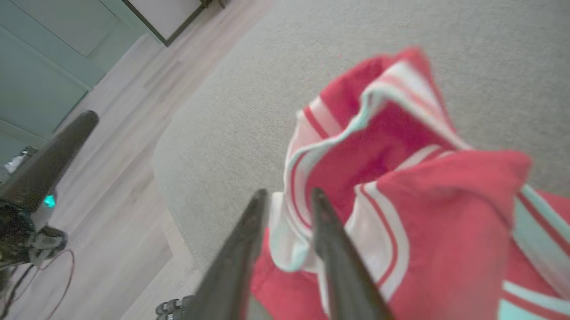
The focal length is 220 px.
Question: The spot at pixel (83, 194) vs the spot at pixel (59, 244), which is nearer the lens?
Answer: The spot at pixel (59, 244).

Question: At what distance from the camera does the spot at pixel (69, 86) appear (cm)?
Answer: 206.5 centimetres.

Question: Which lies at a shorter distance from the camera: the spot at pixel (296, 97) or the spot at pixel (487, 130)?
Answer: The spot at pixel (487, 130).

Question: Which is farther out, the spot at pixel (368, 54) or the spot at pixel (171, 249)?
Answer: The spot at pixel (171, 249).

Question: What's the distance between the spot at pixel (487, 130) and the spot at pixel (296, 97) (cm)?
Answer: 17.1 centimetres.

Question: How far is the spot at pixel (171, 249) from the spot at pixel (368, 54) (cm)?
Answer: 83.4 centimetres.

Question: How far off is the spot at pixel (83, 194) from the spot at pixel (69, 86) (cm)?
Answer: 151.0 centimetres.

